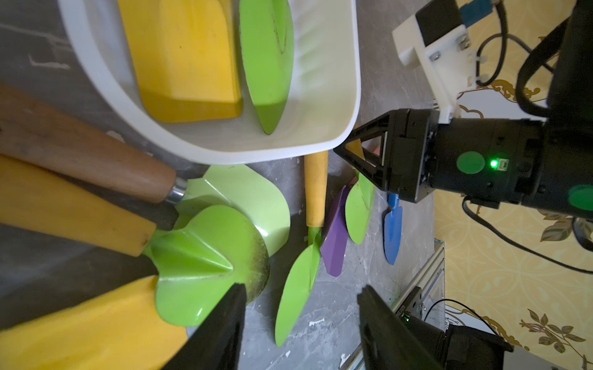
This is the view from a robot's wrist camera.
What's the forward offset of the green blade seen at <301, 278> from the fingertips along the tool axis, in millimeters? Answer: 63 mm.
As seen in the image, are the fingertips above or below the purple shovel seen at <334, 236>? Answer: Below.
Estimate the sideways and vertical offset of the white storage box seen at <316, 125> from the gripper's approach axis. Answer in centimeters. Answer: Right: 1.6 cm; up: 4.7 cm.
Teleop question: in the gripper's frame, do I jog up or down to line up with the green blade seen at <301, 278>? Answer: Down.
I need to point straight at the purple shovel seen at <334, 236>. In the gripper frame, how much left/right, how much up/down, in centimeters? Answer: Right: 4.2 cm; down: 6.9 cm.
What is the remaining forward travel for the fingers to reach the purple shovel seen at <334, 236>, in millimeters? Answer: 116 mm.
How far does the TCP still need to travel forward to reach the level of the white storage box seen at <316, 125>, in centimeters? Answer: 11.5 cm.
